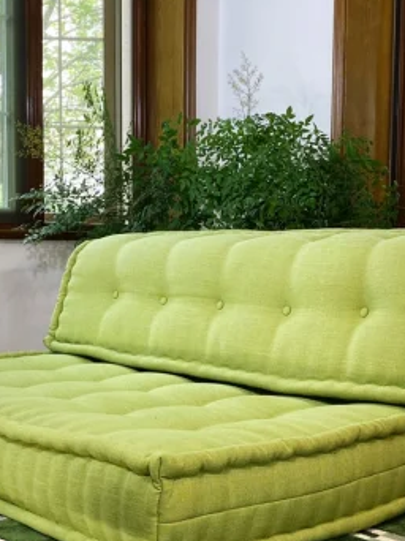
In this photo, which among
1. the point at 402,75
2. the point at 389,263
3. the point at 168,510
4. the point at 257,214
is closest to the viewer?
the point at 168,510

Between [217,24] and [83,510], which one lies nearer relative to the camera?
[83,510]

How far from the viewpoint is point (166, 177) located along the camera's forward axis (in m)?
4.59

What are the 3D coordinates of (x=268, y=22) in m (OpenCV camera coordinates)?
(0.35, -1.30, 5.19)

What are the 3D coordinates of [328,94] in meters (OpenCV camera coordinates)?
(0.62, -0.86, 4.81)

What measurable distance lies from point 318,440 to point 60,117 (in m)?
3.47

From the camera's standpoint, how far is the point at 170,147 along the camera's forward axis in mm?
4488

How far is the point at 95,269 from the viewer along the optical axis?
11.4 feet

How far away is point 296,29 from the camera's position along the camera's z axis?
5016mm

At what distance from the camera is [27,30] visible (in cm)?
504

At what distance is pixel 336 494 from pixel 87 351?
1.41m

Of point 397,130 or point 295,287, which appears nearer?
point 295,287

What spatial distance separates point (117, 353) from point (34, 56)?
2371mm

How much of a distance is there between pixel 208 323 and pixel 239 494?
1018mm

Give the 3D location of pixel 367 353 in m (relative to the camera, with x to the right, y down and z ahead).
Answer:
(0.42, 0.21, 2.46)

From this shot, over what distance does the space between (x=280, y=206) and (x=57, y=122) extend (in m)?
1.71

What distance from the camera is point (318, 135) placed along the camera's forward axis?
445 centimetres

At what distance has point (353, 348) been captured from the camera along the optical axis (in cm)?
250

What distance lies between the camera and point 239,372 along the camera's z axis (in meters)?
2.74

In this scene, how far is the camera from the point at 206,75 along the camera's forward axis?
17.8ft

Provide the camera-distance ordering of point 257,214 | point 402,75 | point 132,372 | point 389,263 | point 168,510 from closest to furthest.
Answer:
point 168,510 < point 389,263 < point 132,372 < point 257,214 < point 402,75

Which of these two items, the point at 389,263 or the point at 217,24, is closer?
the point at 389,263

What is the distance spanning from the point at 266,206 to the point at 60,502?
2130mm
